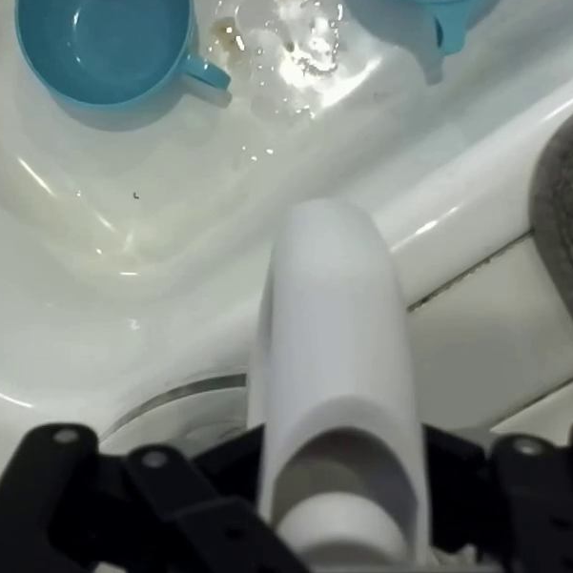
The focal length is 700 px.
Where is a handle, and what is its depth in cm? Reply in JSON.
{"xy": [201, 70], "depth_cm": 38.5}
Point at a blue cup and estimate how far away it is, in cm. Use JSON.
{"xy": [104, 30], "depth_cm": 41.3}
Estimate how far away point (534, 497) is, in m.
0.104
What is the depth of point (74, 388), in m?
0.295
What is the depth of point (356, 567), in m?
0.098
